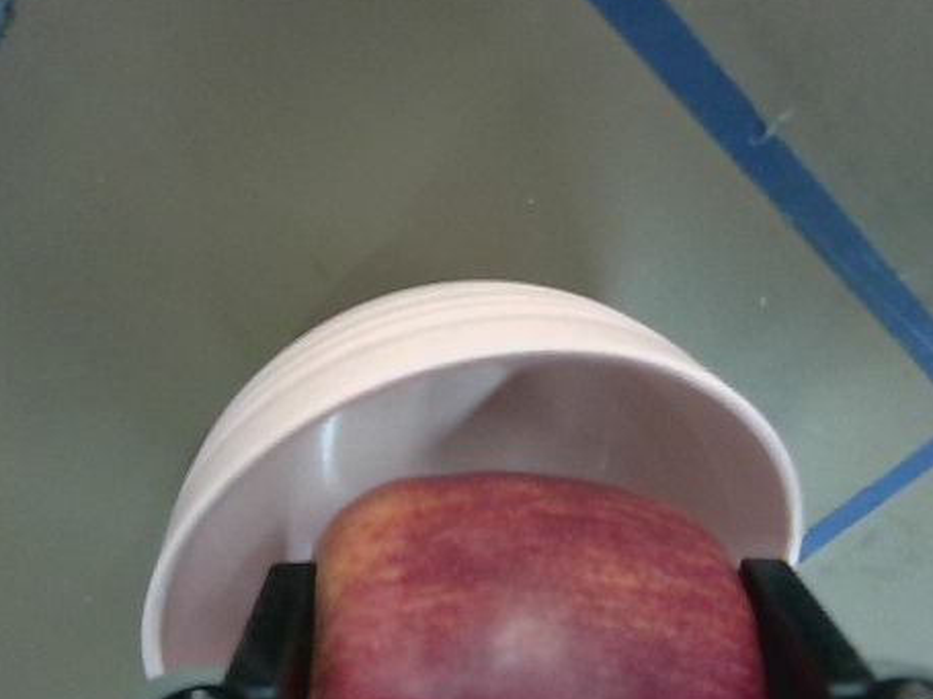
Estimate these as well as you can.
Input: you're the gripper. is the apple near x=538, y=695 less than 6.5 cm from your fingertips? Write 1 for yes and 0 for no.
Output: 1
